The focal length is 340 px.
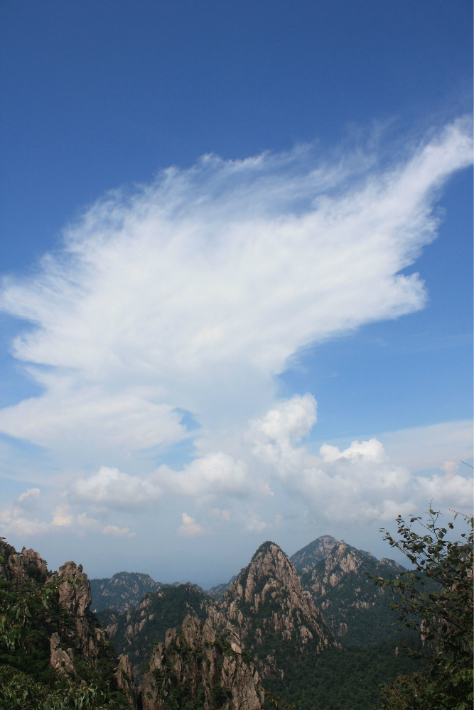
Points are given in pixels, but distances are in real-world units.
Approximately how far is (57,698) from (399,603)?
40.7ft

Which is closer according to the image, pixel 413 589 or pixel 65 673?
pixel 413 589

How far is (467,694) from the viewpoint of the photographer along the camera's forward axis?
10055mm

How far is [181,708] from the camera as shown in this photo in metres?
59.9

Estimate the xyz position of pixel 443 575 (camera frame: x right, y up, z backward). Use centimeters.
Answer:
(747, -797, -1228)

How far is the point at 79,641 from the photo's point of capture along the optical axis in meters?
53.9

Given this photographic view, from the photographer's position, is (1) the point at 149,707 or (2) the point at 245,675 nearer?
(1) the point at 149,707

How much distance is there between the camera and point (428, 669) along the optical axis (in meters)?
12.1

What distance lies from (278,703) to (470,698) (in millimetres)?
78306

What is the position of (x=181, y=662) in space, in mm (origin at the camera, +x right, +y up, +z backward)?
(-11183, -62151, -68562)

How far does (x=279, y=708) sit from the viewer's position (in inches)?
2343

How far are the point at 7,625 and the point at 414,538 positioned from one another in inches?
549

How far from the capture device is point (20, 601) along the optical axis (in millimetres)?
10000

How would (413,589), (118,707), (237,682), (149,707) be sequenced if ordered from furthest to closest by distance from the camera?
(237,682) > (149,707) > (118,707) > (413,589)

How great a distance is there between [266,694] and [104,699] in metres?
79.3

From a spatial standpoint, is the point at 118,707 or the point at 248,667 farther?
the point at 248,667

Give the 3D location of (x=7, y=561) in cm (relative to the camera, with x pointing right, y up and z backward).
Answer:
(-3911, -3518, -5791)

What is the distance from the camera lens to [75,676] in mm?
42938

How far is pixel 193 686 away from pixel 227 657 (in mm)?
7807

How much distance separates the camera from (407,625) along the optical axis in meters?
13.3

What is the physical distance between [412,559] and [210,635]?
83.9 metres

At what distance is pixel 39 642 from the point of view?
4697 cm

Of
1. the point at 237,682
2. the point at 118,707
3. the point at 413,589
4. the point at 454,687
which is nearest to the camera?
the point at 454,687
